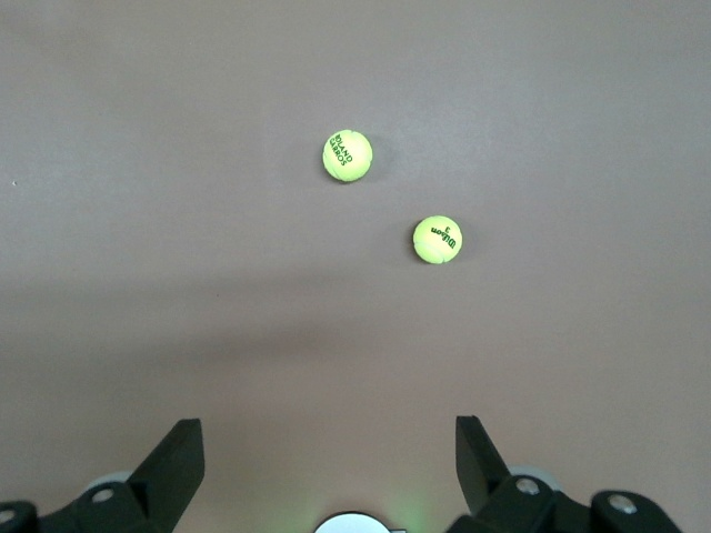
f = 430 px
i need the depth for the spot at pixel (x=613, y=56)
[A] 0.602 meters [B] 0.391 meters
[A]
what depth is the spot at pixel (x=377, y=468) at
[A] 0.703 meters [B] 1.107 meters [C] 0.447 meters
[A]
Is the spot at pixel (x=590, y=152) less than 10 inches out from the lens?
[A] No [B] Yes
[A]
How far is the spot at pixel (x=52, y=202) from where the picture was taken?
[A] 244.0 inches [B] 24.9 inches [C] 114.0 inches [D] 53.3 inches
[B]
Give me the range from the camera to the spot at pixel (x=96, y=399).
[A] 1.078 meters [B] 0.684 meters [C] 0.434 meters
[B]
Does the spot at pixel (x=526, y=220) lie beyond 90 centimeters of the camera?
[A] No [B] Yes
[A]
